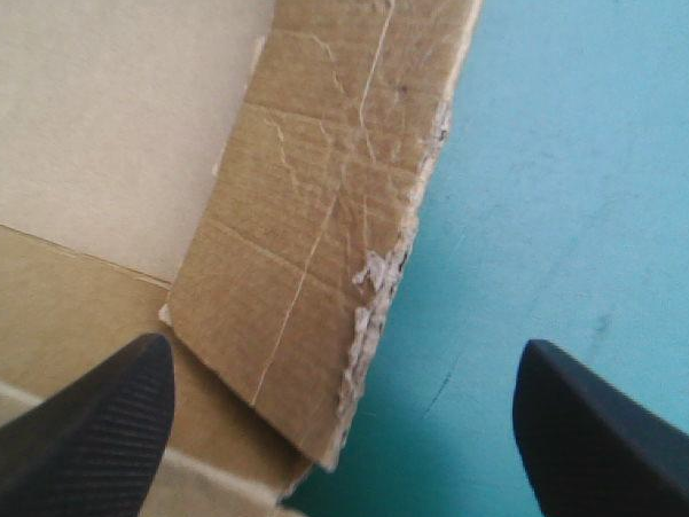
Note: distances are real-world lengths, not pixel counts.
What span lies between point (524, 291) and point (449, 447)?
0.259 feet

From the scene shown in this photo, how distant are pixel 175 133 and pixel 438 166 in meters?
0.124

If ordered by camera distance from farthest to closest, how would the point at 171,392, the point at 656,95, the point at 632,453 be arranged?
1. the point at 656,95
2. the point at 171,392
3. the point at 632,453

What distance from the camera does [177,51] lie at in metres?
0.261

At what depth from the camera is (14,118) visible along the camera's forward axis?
0.268m

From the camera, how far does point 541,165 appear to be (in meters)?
0.254

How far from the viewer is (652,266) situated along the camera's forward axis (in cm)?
25.3

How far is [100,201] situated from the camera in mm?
269

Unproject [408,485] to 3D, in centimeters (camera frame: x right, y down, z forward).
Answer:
(2.9, 10.4, 26.9)

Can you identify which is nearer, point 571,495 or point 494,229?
point 571,495

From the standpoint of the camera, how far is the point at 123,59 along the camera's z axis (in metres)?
0.263

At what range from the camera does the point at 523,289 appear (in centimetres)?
25.8

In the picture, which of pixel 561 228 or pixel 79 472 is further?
pixel 561 228

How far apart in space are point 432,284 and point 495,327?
0.111 feet

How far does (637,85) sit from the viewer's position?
0.817 feet

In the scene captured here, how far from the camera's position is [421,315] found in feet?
0.862

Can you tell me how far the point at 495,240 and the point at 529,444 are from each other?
0.498 feet

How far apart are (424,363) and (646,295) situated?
0.101 m

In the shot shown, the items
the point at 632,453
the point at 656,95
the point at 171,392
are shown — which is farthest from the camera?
the point at 656,95

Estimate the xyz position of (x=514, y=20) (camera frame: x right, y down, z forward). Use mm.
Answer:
(76, -107, 252)

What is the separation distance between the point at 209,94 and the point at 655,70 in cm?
20.0

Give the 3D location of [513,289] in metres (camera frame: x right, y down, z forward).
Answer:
(0.076, 0.014, 0.258)

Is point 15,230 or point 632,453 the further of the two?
point 15,230
